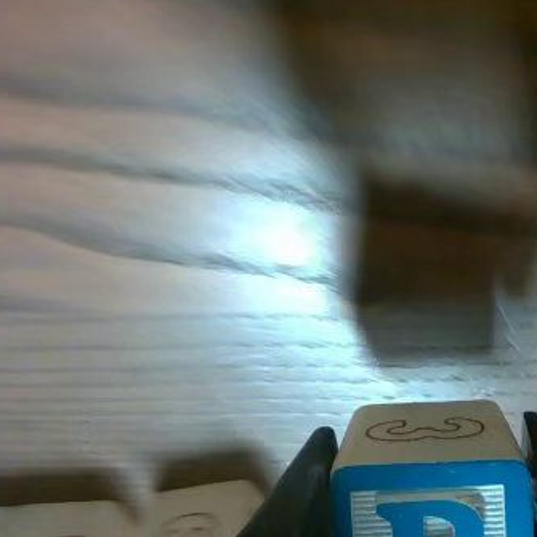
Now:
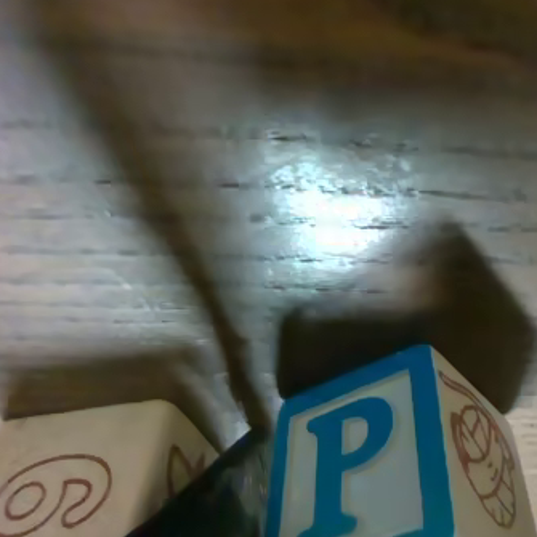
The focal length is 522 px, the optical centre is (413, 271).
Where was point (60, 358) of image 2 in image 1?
[191, 454]
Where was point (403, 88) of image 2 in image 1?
[366, 324]
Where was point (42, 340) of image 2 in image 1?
[184, 444]
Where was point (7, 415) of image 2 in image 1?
[155, 489]
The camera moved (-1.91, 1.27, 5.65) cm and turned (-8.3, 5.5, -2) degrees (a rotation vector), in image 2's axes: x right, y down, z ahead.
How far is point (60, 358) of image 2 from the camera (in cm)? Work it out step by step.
Match in image 1: (191, 454)
Lens distortion: small
With the camera's turn undone = (191, 454) rotated by (8.3, -5.5, 2) degrees = (134, 370)
Shift in x = 134 - 60 = 74 px
Pixels from centre = 134 - 413 = -279 px
Depth = (focal length * move right - pixels from centre * move ahead) / shift = (522 * (-1.91) - (-279) * 5.65) / 74 = (-997.02 - (-1576.35)) / 74 = 579.33 / 74 = 7.8 cm
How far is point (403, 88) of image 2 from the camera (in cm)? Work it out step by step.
Match in image 1: (366, 324)
Lens distortion: small
With the camera's turn undone = (366, 324) rotated by (8.3, -5.5, 2) degrees = (315, 246)
Shift in y = 246 - 88 = 158 px
Pixels from centre = 246 - 271 = -25 px
Depth = (focal length * move down - pixels from centre * move ahead) / shift = (522 * 1.27 - (-25) * 5.65) / 158 = (662.94 - (-141.25)) / 158 = 804.19 / 158 = 5.1 cm
